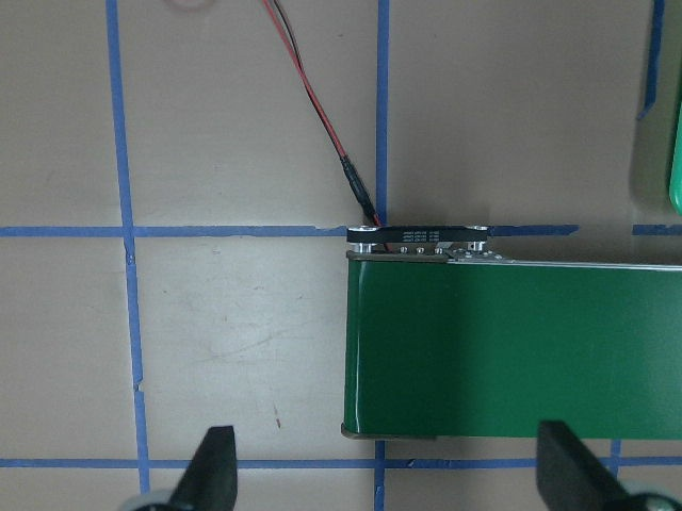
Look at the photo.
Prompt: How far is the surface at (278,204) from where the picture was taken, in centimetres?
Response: 46.6 centimeters

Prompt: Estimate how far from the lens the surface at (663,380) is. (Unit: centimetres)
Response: 41.8 centimeters

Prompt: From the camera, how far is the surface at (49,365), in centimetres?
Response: 49.0 centimeters

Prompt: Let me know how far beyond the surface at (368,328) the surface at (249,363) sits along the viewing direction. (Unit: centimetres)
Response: 8.4 centimeters

